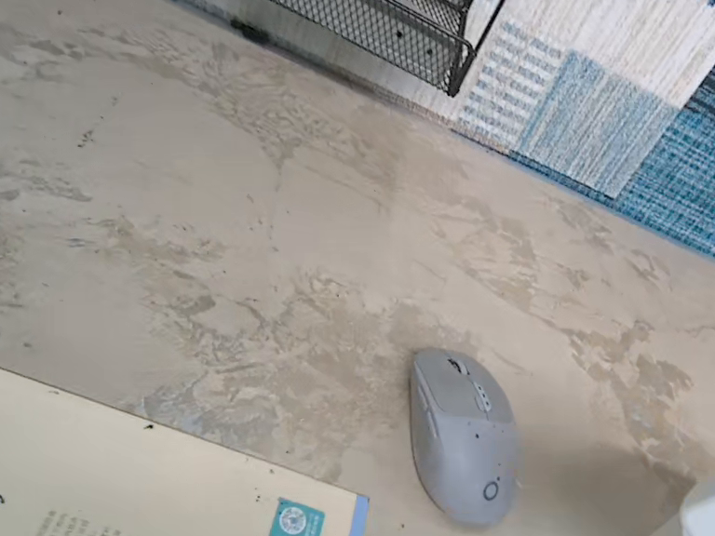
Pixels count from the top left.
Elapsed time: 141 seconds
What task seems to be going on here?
Possibly reaching for something on the surface
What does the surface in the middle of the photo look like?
It is beige with irregular, mottled darker patches, a bit like stone.
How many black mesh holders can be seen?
One
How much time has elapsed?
141 seconds have elapsed.
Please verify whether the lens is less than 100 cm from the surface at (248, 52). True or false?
True
